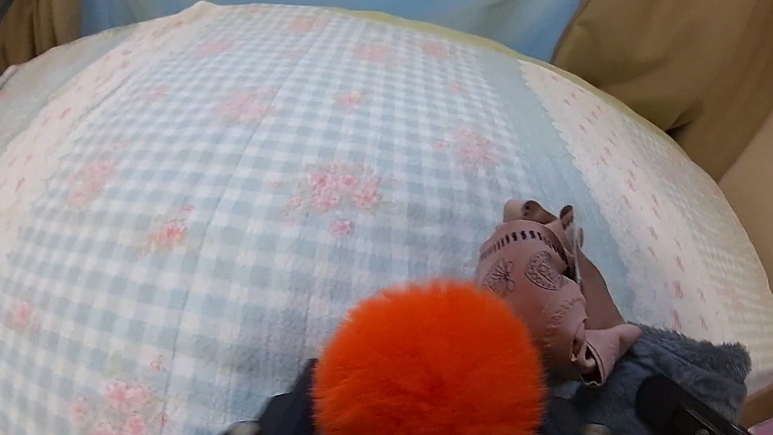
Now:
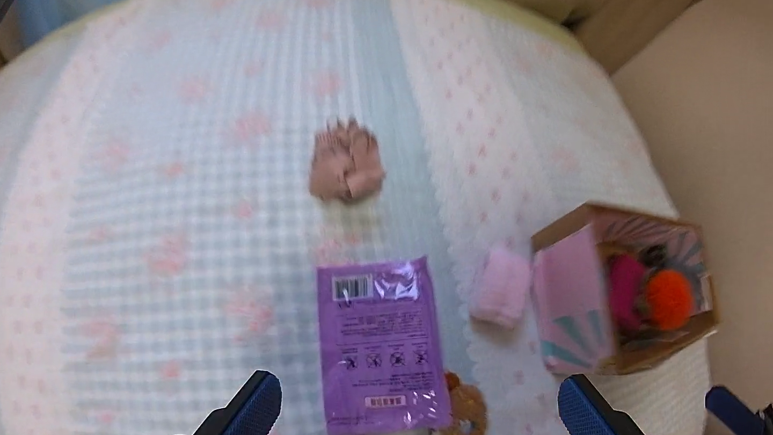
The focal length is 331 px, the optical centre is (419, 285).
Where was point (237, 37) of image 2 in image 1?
[326, 60]
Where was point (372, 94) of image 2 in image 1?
[542, 177]
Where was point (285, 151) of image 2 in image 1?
[411, 244]
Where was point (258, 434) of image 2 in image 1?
on the gripper
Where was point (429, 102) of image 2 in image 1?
[613, 207]
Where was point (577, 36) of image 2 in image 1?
[681, 147]
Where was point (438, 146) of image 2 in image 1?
[641, 276]
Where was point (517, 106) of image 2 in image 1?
[685, 225]
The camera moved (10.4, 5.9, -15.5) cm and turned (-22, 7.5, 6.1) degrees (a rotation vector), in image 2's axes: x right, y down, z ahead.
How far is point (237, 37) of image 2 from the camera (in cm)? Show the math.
Same point in image 1: (326, 60)
Lens distortion: too large to triangulate
Depth ≈ 28.8 cm
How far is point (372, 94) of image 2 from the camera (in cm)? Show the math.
Same point in image 1: (542, 177)
Lens distortion: too large to triangulate
Depth ≈ 33.5 cm
